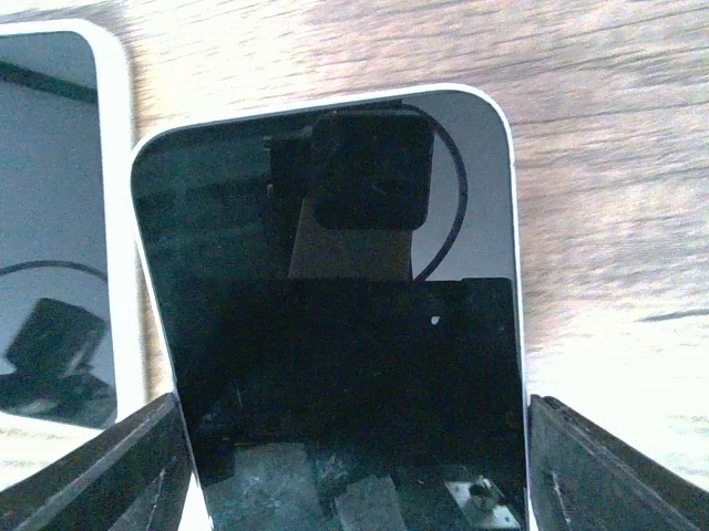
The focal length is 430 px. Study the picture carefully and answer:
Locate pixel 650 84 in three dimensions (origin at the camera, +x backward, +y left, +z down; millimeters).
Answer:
(-115, -81, -49)

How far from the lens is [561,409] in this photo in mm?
84

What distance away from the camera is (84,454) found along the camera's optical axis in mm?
66

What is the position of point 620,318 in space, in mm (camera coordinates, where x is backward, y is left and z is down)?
(-126, -79, 15)

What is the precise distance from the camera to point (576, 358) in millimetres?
130

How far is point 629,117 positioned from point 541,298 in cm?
5.6

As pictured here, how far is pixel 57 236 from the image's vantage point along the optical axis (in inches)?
6.09

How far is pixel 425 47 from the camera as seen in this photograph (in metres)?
0.128

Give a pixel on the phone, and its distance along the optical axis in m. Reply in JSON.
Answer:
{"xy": [343, 332], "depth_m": 0.084}

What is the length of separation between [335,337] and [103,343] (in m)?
0.115

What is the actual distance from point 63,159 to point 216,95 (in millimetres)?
59

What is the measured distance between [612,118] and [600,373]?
0.074m

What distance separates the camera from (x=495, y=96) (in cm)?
12.5

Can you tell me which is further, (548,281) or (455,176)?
(548,281)

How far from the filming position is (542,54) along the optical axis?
4.74 inches

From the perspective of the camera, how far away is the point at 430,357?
0.084 m

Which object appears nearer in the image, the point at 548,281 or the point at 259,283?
the point at 259,283

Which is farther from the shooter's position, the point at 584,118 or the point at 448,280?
the point at 584,118
